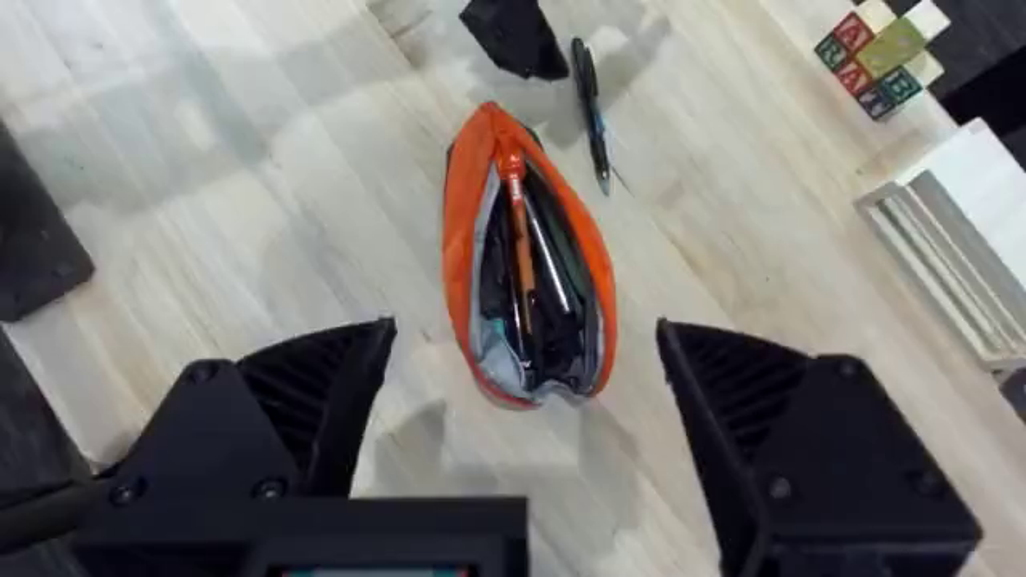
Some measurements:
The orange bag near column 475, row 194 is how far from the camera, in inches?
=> 15.7 inches.
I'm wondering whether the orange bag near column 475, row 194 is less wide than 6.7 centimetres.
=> No.
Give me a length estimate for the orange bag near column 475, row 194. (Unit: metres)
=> 0.208 metres.
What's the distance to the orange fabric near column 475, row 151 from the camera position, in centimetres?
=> 41.4 centimetres.
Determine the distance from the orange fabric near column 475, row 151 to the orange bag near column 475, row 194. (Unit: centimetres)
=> 3.7 centimetres.
